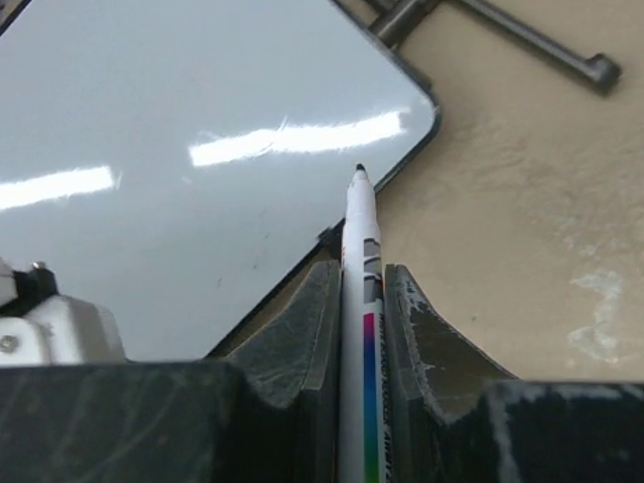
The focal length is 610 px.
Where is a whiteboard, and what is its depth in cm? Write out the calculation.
Position in the image: (134, 151)
Endpoints: (1, 31), (268, 294)
Span in the image = sqrt((268 - 1)^2 + (294 - 31)^2) = 375 px
Real span ≈ 29.0 cm
Depth = focal length * real span / span in the image = 610 * 29.0 / 375 = 47.2 cm
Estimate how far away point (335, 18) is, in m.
0.45
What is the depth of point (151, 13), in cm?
45.5
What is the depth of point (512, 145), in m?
0.46
